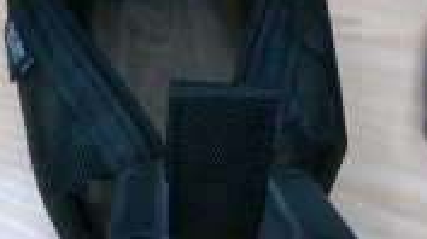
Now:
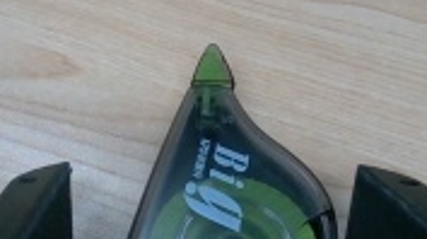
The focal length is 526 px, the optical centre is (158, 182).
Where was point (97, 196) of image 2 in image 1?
[394, 67]
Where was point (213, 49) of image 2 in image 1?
out of view
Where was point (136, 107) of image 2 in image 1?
[399, 36]
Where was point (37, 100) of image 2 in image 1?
[344, 34]
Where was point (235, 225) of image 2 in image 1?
out of view
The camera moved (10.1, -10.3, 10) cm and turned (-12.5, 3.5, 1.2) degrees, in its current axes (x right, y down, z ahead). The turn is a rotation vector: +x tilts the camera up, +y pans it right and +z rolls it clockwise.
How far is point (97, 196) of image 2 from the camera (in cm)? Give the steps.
In image 1: (394, 67)
Lens distortion: small
Without the rotation = (394, 67) rotated by (12.5, -3.5, -1.2) degrees = (369, -62)
Shift in x = 369 - 97 = 272 px
Pixels from centre = 369 - 158 = 211 px
Depth = (focal length * move right - pixels from centre * move ahead) / shift = (526 * 10.1 - 211 * 10) / 272 = (5312.6 - 2110) / 272 = 3202.6 / 272 = 11.8 cm
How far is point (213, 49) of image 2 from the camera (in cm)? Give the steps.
In image 1: out of view, so can't triangulate
Estimated depth ≈ 12.3 cm
